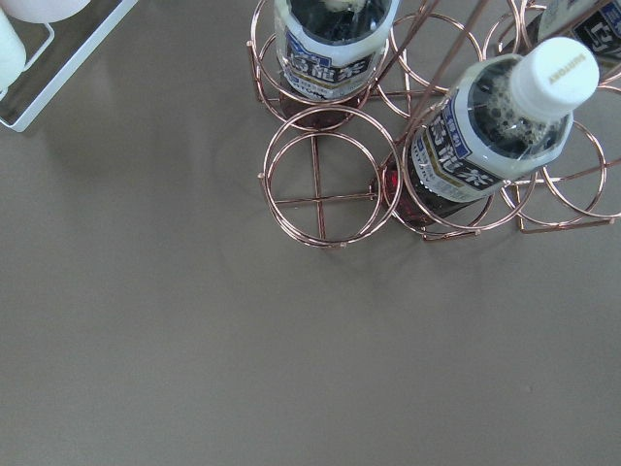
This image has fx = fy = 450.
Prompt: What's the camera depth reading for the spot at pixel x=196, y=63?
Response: 40.0 cm

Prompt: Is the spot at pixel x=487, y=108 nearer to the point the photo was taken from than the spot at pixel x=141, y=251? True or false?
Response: true

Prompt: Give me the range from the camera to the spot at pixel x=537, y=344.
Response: 39.3 cm

